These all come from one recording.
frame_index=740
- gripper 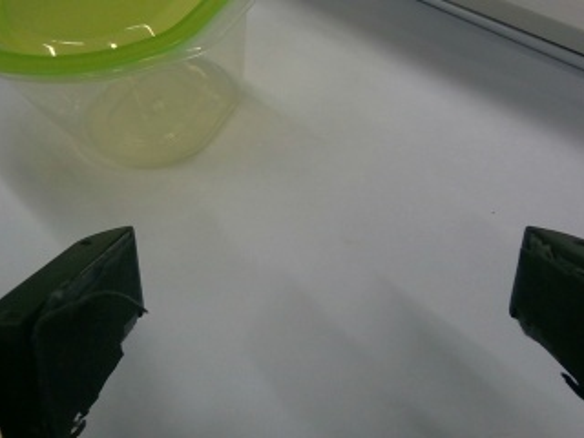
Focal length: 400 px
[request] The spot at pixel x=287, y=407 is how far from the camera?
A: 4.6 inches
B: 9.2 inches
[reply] A
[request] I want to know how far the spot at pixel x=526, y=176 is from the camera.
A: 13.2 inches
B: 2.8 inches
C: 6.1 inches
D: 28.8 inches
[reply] C
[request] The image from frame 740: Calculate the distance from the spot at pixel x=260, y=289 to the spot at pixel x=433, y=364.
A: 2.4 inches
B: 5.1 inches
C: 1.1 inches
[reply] A
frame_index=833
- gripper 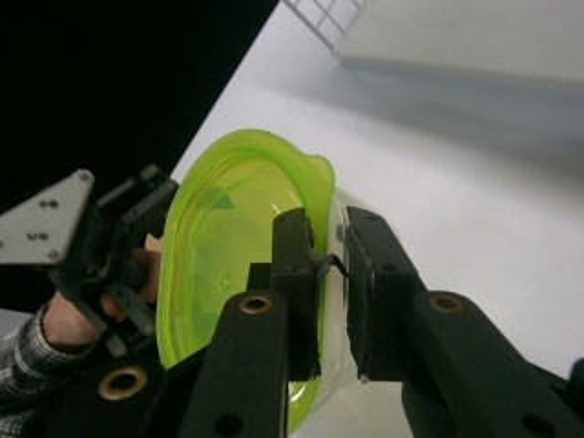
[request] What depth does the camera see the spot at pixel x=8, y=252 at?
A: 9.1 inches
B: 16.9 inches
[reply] A
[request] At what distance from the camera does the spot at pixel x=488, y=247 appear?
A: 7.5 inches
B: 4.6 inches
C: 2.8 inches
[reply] A
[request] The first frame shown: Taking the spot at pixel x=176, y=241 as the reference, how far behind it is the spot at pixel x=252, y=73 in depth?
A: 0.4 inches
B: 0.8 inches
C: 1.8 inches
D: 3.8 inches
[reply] C
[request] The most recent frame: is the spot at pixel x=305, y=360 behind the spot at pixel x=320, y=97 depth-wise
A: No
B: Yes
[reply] A
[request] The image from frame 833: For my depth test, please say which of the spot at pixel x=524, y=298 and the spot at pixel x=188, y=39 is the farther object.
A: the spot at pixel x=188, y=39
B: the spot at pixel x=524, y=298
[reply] A
